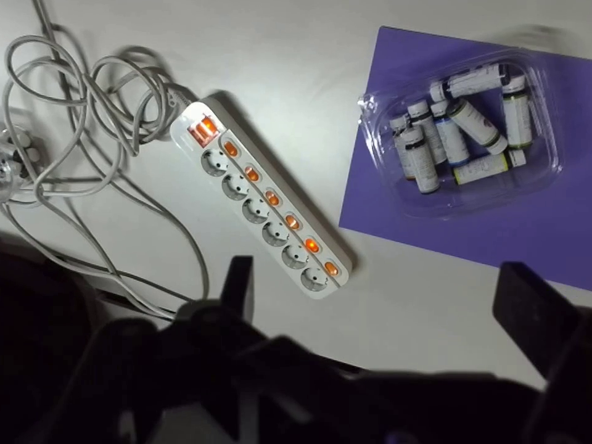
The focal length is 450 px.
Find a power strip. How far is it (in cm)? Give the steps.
Location: (263, 201)
Edge pixels: (186, 108), (336, 288)
Size in pixels = √((336 - 186)² + (288 - 108)²) = 234 px
True size ≈ 31.4 cm
Distance from the camera = focal length × true size / size in pixels = 450 × 31.4 / 234 = 60.4 cm
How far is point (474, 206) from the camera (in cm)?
56.0
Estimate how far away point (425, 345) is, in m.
0.677
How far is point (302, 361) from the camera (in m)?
0.092
